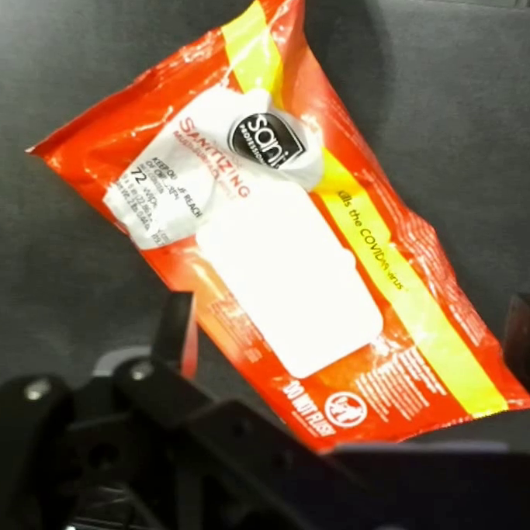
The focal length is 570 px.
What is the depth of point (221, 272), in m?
0.312
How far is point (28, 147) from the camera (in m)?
0.334
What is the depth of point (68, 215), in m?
0.351
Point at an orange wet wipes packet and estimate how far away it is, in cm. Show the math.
Pixel: (232, 312)
Edges: (162, 61), (421, 433)
Apparent span = sqrt((421 - 162)^2 + (433 - 61)^2) = 453 px
Physical span ≈ 26.4 cm
Distance from the camera = focal length * physical span / apparent span = 570 * 26.4 / 453 = 33.2 cm
